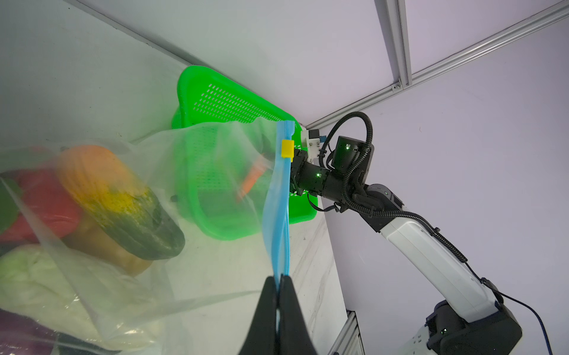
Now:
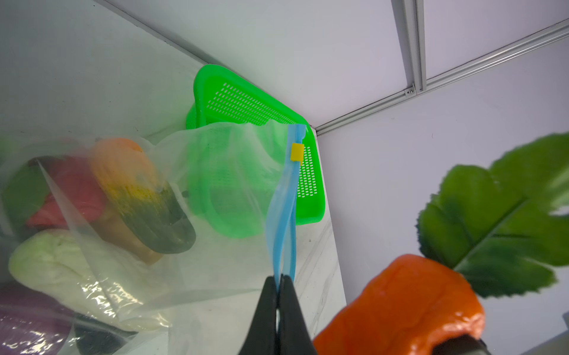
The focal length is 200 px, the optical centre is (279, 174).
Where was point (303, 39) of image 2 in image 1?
[288, 37]
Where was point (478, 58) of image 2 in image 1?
[461, 51]
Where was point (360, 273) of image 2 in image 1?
[357, 268]
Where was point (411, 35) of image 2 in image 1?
[394, 31]
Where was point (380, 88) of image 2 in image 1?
[367, 84]
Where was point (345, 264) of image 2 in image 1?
[341, 260]
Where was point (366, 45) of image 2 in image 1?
[351, 42]
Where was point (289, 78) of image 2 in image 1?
[277, 77]
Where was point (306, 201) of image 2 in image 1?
[298, 200]
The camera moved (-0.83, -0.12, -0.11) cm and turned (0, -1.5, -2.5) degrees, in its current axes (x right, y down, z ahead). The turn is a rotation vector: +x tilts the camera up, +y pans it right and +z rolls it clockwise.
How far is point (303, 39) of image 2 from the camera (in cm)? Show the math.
In image 1: (288, 37)
Lens distortion: small, but non-square pixels can throw off triangulation
Depth ≈ 44.6 cm
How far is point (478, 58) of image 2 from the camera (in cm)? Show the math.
In image 1: (461, 51)
Lens distortion: small, but non-square pixels can throw off triangulation
Depth ≈ 59.7 cm
